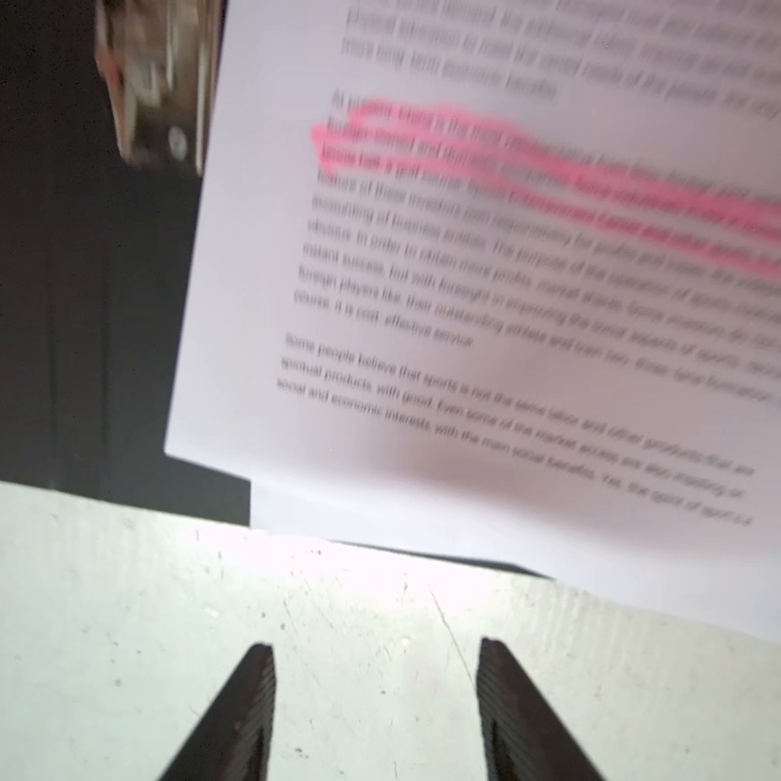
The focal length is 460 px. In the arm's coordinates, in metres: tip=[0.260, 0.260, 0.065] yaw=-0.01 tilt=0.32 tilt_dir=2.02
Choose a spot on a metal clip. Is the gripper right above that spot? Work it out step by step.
Metal clip: pixel (156, 38)
Spot straight below the gripper: (392, 536)
Error right in the image ≈ -0.068 m
Error up in the image ≈ 0.141 m
Image right, in the arm's axes = (cos(yaw), sin(yaw)) = (cos(-0.01), sin(-0.01)) = (1.000, -0.010)
Image up, in the arm's axes = (-sin(yaw), cos(yaw)) = (0.010, 1.000)
Move = error right * image right + error up * image up = -0.068 * (1.000, -0.010) + 0.141 * (0.010, 1.000) = (-0.067, 0.142) m
Target = tip + move = (0.260, 0.260) + (-0.067, 0.142) = (0.193, 0.402) m
Distance to move = sqrt((-0.067)^2 + 0.142^2) = 0.157 m
Lined up (within 0.02 m)? 0.157 >= 0.02, so no
